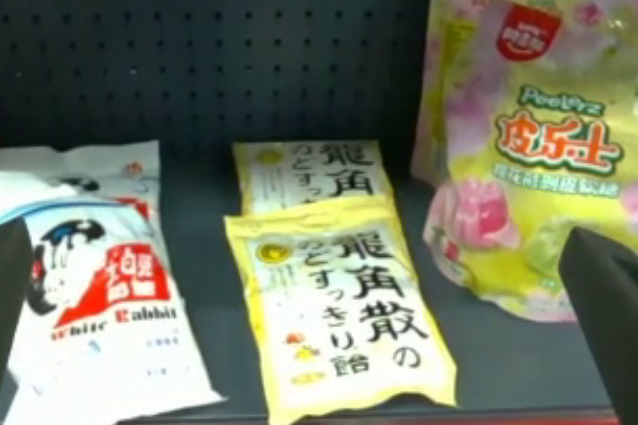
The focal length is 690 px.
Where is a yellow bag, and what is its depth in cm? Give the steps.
Location: (350, 346)
Edges: (253, 331), (418, 294)
Span in the image = √((418 − 253)² + (331 − 294)²) = 169 px
Physical span ≈ 11.3 cm
Distance from the camera = focal length × physical span / span in the image = 690 × 11.3 / 169 = 46.1 cm
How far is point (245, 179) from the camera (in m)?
0.549
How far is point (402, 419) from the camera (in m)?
0.410
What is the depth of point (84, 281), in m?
0.429
